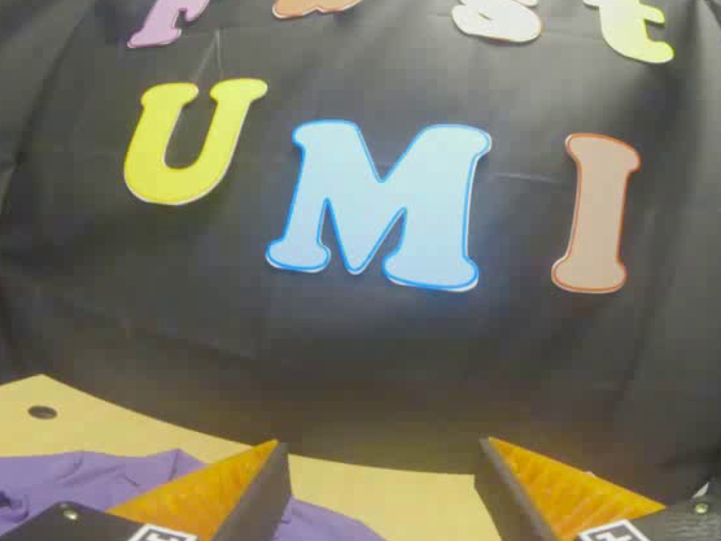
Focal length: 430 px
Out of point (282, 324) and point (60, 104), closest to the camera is point (282, 324).
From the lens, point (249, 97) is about seventy-three centimetres away.
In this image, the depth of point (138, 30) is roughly eighty-one centimetres.
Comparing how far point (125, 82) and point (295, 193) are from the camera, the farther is point (125, 82).
